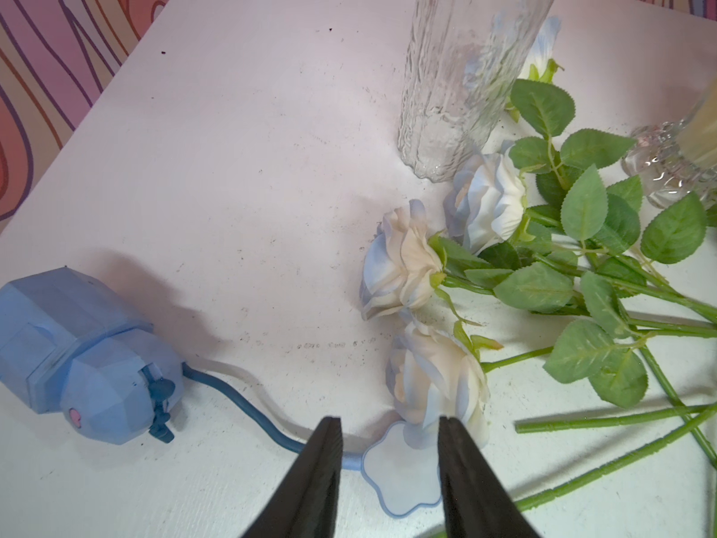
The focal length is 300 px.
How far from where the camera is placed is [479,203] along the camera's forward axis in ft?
0.66

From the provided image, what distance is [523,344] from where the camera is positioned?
0.706ft

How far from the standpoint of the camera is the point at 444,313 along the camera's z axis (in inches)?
8.80

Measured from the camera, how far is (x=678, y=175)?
0.770 feet

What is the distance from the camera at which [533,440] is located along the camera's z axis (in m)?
0.20

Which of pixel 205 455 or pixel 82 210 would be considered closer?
pixel 205 455

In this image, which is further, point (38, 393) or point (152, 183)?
point (152, 183)

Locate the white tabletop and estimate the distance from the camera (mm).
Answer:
(235,186), 264 mm

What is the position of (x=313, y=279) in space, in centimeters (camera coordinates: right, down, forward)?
(-3.4, 0.7, 23.7)

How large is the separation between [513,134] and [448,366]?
0.23 metres

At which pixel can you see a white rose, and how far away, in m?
(436,377), 0.155 m

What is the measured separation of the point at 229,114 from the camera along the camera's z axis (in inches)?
11.30

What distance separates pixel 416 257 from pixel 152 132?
26.0 cm

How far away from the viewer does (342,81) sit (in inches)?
11.72

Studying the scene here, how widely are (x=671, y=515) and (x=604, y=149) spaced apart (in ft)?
0.77

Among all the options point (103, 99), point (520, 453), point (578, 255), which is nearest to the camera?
point (520, 453)

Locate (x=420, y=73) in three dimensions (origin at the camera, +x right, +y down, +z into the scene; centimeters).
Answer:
(4.0, -11.5, 18.5)

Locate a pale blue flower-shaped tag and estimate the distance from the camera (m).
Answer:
(398,470), 0.183 m

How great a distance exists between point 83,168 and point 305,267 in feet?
0.67

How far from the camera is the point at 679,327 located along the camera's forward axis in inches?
8.17
